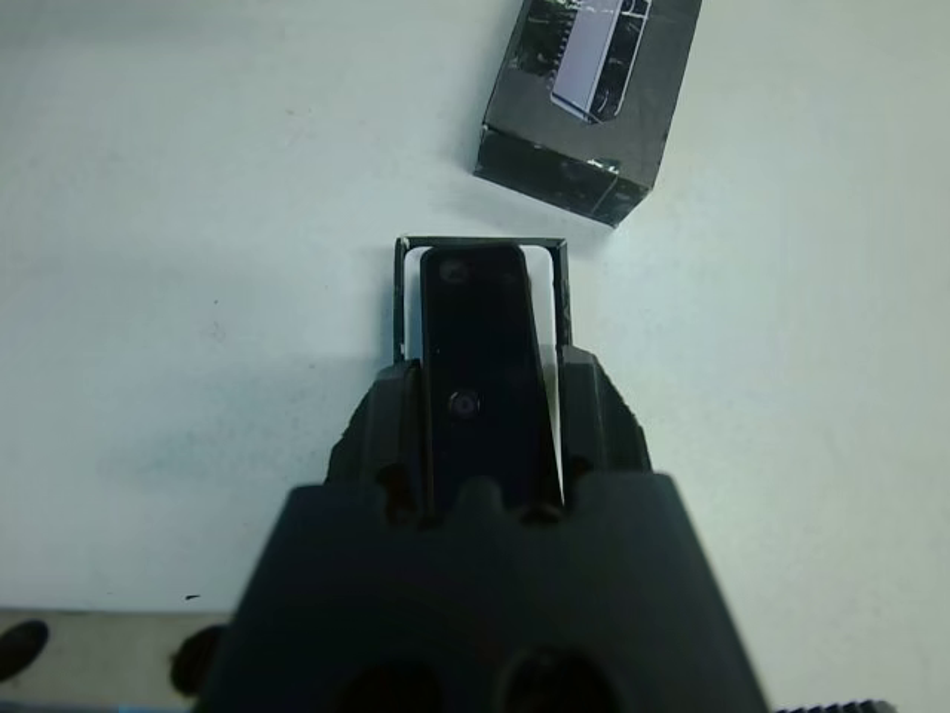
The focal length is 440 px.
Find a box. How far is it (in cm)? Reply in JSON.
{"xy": [575, 127], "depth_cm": 13.6}
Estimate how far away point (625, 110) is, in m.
0.138
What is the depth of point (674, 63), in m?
0.142
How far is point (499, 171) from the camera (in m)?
0.148
